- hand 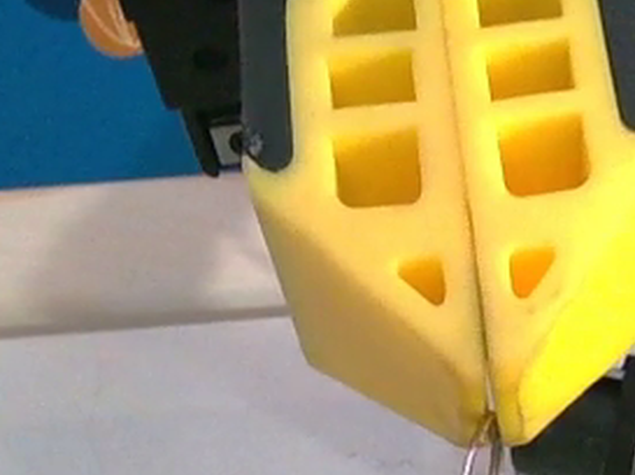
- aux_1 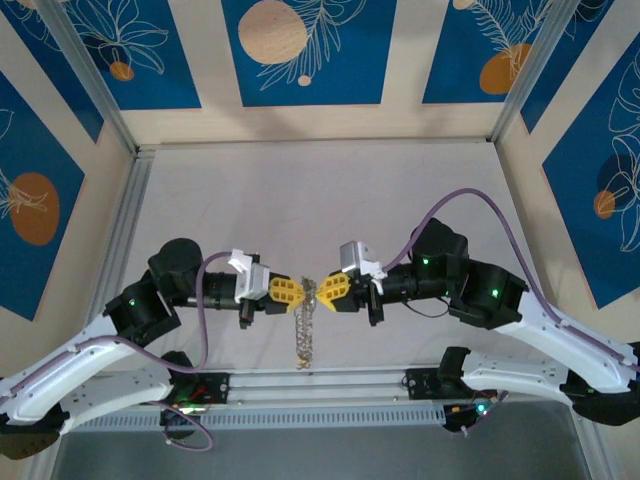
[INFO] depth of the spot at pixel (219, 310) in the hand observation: 84.2 cm
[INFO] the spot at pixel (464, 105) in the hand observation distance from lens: 10.6 cm
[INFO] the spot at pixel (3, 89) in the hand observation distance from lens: 76.6 cm
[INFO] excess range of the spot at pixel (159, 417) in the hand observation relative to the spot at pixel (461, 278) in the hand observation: 61.2 cm
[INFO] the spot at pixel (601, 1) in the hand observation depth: 11.0 cm
